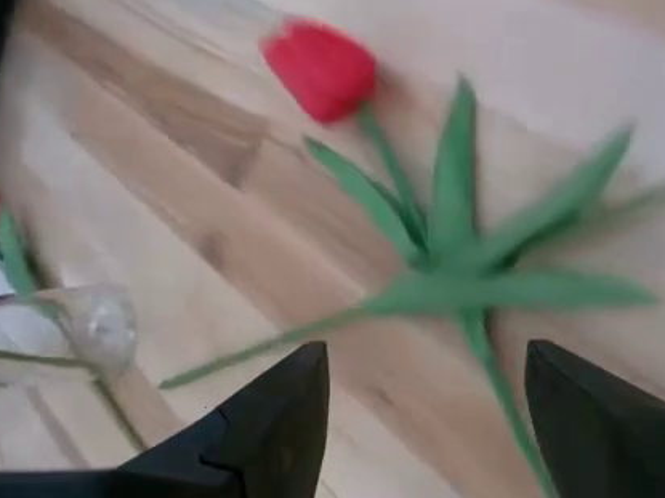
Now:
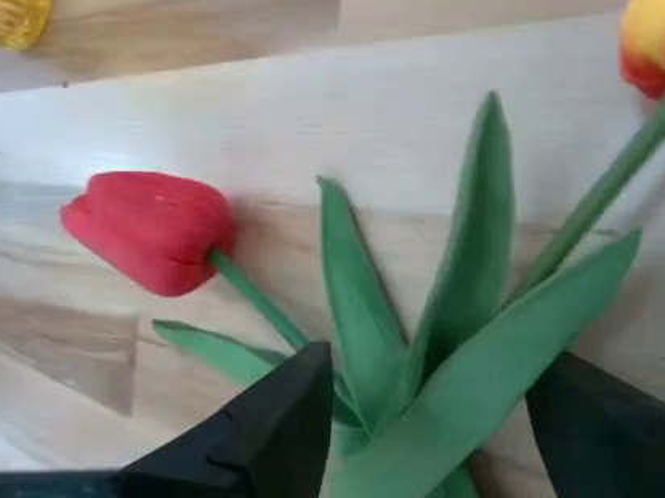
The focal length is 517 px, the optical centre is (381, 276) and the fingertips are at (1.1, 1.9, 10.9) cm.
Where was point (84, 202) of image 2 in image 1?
[282, 44]
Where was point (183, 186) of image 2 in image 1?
[356, 52]
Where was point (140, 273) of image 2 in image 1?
[308, 103]
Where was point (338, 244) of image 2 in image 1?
[456, 133]
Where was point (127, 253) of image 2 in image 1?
[303, 88]
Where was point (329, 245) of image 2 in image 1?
[449, 131]
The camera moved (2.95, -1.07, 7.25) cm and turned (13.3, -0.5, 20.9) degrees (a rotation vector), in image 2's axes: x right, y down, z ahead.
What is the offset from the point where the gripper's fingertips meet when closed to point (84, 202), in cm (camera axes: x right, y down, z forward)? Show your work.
Match in image 1: (282, 44)
Lens distortion: small
Corrected for the turn = (282, 44) rotated by (-13.3, 0.5, -20.9) degrees = (242, 220)
Disparity in x = 242 − 84 = 158 px
Pixels from centre = 242 − 381 = -139 px
Depth = (focal length × move right − pixels from centre × move ahead) / disparity = (517 × 2.95 − (-139) × 7.25) / 158 = (1525.15 − (-1007.75)) / 158 = 2532.9 / 158 = 16.0 cm
Right of the camera ≈ -9.3 cm
Down from the camera ≈ -2.3 cm
Offset = (right, down, depth) − fingertips = (-9.3, -2.3, 16.0) − (1.1, 1.9, 10.9) = (-10.4, -4.2, 5.1) cm
Is that point where the fingertips would close? no
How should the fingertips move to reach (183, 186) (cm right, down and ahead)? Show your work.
Match in image 1: (356, 52)
Lens distortion: small
Corrected for the turn = (356, 52) rotated by (-13.3, 0.5, -20.9) degrees = (310, 202)
Disparity in x = 310 − 183 = 127 px
Pixels from centre = 310 − 381 = -71 px
Depth = (focal length × move right − pixels from centre × move ahead) / disparity = (517 × 2.95 − (-71) × 7.25) / 127 = (1525.15 − (-514.75)) / 127 = 2039.9 / 127 = 16.1 cm
Right of the camera = (x − centre x) × depth / focal length = (183 − 381) × 16.1 / 517 = -6.2 cm
Down from the camera = (y − centre y) × depth / focal length = (186 − 276) × 16.1 / 517 = -2.8 cm
Offset = (right, down, depth) − fingertips = (-6.2, -2.8, 16.1) − (1.1, 1.9, 10.9) = (-7.3, -4.7, 5.2) cm
Is that point where the fingertips would close? no
